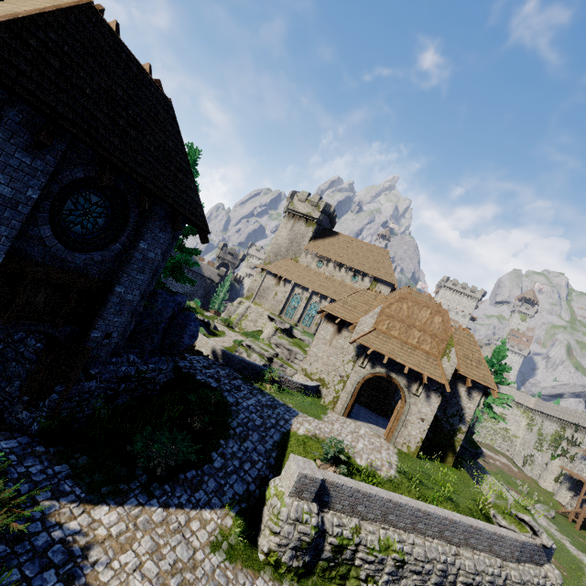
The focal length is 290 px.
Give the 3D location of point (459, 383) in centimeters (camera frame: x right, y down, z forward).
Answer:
(1154, 626, 2034)

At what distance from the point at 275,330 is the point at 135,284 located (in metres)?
29.1

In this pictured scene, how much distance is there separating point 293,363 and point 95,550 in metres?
22.1

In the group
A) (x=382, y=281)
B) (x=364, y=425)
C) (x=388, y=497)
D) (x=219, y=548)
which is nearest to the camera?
(x=219, y=548)

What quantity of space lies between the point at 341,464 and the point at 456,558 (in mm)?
5865

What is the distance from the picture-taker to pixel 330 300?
137 ft

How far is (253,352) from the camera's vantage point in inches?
1085

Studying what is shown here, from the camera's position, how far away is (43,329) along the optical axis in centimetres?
753

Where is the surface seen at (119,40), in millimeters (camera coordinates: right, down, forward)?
(-4583, -6662, 7738)

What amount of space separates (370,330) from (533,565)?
43.5 ft

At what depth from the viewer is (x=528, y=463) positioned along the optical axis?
65.2 meters

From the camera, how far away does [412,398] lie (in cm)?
1823

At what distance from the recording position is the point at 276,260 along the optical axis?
48.9 meters

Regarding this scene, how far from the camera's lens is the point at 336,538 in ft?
32.6

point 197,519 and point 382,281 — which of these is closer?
point 197,519

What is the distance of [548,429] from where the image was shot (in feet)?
210

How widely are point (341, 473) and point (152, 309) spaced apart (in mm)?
10022

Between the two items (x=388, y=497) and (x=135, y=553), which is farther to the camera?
(x=388, y=497)

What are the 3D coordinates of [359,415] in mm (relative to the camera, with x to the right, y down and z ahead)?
(4875, 8976, 21516)

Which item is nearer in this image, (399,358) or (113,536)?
(113,536)

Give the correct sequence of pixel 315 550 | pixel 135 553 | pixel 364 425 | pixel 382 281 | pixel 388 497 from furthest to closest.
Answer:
pixel 382 281
pixel 364 425
pixel 388 497
pixel 315 550
pixel 135 553

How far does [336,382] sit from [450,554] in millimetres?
9636

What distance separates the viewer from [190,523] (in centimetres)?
836
